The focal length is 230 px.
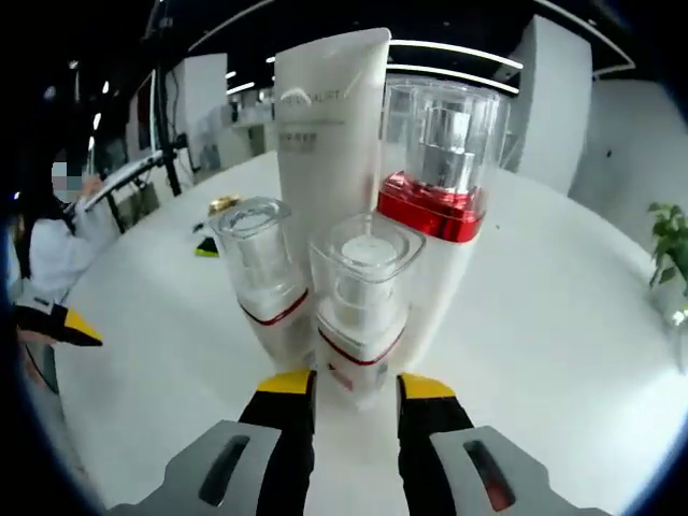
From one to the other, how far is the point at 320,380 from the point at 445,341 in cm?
10.3

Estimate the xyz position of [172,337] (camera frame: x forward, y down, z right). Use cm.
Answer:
(15.6, 6.4, -17.5)

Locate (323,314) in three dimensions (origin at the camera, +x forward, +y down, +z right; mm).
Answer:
(77, 15, -12)

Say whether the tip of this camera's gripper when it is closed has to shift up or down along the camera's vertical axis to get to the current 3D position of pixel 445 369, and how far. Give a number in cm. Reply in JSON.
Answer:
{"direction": "down", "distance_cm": 2.0}

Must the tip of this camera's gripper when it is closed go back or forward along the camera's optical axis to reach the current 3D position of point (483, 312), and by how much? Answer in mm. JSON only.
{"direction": "forward", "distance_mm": 64}

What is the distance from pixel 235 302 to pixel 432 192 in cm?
19.7

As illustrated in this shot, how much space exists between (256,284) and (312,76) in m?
0.082

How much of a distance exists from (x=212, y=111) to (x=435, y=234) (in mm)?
4413

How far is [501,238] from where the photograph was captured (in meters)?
0.295

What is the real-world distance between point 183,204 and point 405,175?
52.7 centimetres

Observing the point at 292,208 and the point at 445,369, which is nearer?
the point at 292,208

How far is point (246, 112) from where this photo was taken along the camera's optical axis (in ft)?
7.901

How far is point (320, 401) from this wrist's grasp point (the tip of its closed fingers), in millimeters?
49

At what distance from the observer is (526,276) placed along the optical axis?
9.07 inches

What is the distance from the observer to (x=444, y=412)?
0.223ft

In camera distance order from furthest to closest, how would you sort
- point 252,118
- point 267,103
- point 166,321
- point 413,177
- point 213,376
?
1. point 252,118
2. point 267,103
3. point 166,321
4. point 213,376
5. point 413,177

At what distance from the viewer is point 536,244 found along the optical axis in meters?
0.290

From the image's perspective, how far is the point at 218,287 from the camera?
0.207 m

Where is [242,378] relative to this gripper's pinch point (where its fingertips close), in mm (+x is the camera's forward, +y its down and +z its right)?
(12, 26, -97)

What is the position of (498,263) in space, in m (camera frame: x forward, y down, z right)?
(0.247, -0.007, 0.176)

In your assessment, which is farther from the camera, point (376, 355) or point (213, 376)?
point (213, 376)

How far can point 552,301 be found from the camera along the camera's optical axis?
199 mm

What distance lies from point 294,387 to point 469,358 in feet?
0.455

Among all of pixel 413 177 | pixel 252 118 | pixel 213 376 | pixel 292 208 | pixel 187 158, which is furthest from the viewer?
pixel 252 118

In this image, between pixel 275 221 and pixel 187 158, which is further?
pixel 187 158

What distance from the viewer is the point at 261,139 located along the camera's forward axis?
2736 millimetres

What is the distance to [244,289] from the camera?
0.268ft
